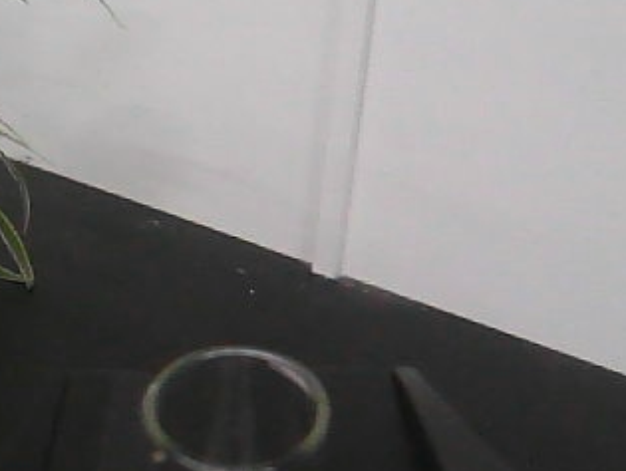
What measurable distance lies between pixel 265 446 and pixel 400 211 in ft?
2.67

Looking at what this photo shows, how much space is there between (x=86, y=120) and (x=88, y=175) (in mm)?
67

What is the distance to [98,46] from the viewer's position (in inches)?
40.27

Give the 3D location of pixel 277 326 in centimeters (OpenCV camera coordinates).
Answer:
(-3.2, 8.1, 87.7)

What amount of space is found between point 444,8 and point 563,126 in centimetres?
13.8

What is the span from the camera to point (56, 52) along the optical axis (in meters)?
1.06

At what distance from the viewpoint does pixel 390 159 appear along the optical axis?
908 millimetres

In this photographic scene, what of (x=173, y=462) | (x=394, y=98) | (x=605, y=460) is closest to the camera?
(x=173, y=462)

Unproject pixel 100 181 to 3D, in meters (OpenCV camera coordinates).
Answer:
(-0.240, -0.060, 1.094)

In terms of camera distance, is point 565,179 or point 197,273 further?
point 197,273

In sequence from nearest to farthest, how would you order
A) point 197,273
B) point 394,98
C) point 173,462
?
point 173,462 < point 394,98 < point 197,273

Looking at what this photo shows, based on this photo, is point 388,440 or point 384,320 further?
point 384,320

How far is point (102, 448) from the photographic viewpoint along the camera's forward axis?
0.344 ft

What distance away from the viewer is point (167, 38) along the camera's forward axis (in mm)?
977

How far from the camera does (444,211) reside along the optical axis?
90.2cm

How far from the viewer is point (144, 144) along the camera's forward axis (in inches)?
41.00

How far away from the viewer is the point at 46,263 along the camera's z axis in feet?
3.06

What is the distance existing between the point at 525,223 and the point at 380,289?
16.1 cm

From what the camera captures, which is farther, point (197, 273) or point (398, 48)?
point (197, 273)

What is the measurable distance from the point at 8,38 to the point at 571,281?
0.66 m

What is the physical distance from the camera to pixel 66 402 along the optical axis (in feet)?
0.37

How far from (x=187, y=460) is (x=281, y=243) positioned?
0.91m

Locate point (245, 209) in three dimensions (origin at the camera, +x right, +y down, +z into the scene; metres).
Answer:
(-0.069, -0.026, 1.008)
